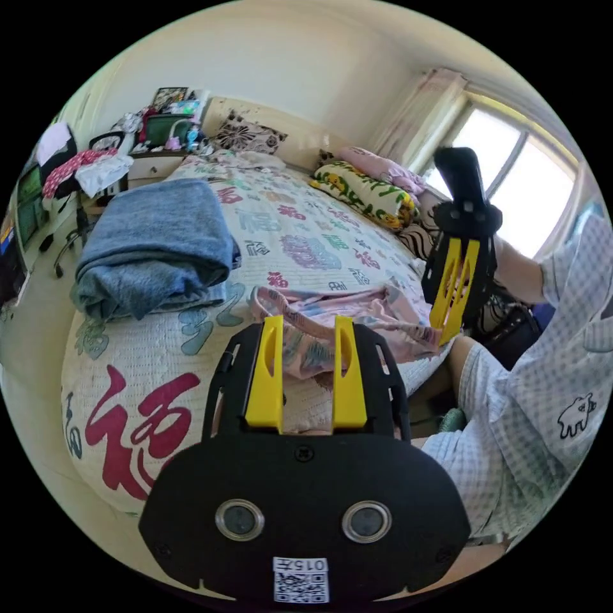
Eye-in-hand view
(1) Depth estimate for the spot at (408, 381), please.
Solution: 37.2 cm.
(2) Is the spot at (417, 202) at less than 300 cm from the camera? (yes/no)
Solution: Yes.
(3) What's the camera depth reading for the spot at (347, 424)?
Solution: 6.1 cm.
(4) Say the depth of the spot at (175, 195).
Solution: 23.0 cm.
